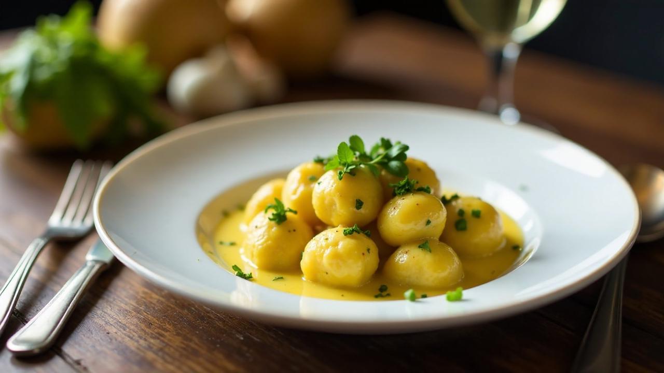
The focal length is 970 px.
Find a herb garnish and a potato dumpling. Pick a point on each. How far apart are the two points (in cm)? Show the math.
Herb garnish: at (370, 159), depth ≈ 49.1 cm
Potato dumpling: at (340, 259), depth ≈ 44.8 cm
Gap in the image plane ≈ 5.0 cm
Depth gap = 49.1 - 44.8 = 4.3 cm
Straight-line distance = sqrt(gap in the image plane^2 + depth gap^2) = sqrt(5.0^2 + 4.3^2) = 6.6 cm
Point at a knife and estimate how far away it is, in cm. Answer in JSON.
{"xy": [59, 306], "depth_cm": 44.1}
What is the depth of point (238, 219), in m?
0.539
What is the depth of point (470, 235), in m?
0.486
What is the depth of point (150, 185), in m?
0.531
